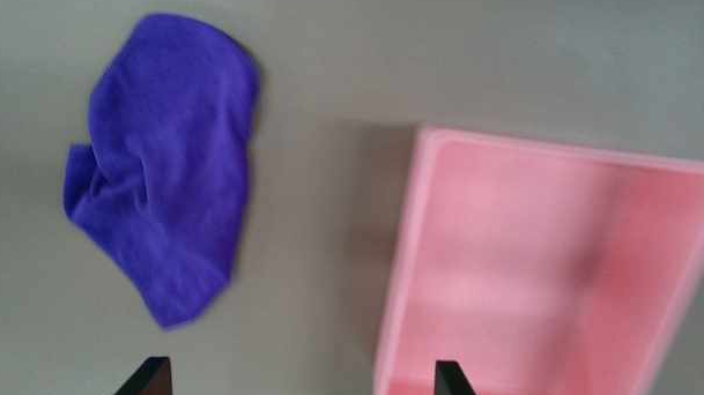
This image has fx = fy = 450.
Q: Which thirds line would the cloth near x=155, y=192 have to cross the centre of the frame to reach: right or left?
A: right
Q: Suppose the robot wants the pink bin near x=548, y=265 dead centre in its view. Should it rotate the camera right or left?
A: right
